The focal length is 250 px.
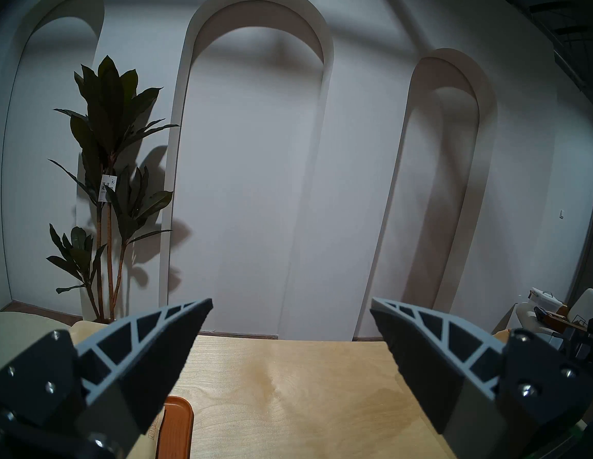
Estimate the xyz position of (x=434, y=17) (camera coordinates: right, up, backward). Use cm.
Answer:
(91.4, 140.4, -135.8)

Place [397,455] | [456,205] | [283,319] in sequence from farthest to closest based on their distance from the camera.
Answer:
[456,205], [283,319], [397,455]

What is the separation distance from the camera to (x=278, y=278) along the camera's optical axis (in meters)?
1.715

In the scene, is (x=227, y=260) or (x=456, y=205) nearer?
(x=227, y=260)

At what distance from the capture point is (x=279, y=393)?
0.452m

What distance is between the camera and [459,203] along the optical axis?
1922 millimetres

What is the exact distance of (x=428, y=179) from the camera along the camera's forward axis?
1.819 metres

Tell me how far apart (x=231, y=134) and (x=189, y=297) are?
110.1 cm

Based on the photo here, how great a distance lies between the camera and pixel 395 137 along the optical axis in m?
1.485

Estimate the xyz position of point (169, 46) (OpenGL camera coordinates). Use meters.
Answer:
(-0.653, 0.945, -1.130)

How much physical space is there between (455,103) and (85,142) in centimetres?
235.2

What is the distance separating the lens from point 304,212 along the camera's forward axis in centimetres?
155.4

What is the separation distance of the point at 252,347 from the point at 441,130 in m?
1.977

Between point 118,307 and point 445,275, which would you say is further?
point 445,275

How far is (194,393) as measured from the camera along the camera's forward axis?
16.29 inches

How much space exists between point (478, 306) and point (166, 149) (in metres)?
2.585

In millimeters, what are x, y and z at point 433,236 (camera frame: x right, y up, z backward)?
(1102, -58, -1932)

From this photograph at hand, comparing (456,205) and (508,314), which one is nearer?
(456,205)

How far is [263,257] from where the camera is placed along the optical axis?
166.6 cm

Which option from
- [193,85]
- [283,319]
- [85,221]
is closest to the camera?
[85,221]

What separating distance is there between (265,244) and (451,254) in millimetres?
1521

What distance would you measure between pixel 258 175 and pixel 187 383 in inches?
50.57

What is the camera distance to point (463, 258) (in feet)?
6.021
